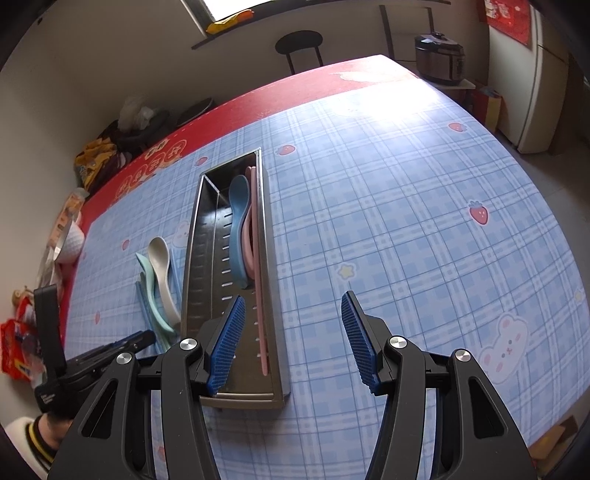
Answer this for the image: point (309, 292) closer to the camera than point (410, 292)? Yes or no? No
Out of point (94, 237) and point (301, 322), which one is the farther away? Point (94, 237)
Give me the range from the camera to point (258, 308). 20.1 cm
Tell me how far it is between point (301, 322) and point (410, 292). 10.0 cm
